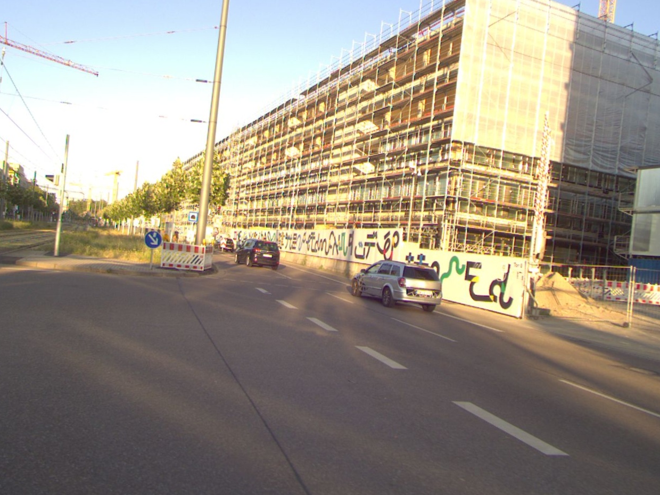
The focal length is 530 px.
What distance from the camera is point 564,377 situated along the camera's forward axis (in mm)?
8982

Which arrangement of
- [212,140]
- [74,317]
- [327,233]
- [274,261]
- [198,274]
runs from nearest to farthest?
[74,317] → [198,274] → [212,140] → [274,261] → [327,233]

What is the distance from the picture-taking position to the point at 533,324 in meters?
17.8

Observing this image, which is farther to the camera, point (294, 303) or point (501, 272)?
point (501, 272)

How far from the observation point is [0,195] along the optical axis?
2193 inches

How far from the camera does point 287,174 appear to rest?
6863 centimetres

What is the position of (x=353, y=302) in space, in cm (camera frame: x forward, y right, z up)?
(1715, 74, -173)

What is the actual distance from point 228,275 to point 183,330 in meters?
13.8

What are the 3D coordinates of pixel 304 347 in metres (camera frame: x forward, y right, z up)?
(8.19, -0.40, -1.51)

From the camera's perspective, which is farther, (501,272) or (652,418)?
(501,272)

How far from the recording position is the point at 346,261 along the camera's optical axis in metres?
34.9

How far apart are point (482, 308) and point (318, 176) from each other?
40459 millimetres

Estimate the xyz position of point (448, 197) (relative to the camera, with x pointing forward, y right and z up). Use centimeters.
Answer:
(3984, 871, 358)

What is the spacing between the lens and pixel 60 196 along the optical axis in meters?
19.4

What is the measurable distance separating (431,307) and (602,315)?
26.5 feet

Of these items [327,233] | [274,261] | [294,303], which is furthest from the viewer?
[327,233]

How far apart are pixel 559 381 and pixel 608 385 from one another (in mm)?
1007

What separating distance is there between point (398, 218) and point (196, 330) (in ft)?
132

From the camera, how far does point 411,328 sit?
494 inches

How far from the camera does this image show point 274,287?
18.9m

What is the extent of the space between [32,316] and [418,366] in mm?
5826

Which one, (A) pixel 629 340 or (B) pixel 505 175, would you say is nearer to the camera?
(A) pixel 629 340

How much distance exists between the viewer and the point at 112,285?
12925 mm
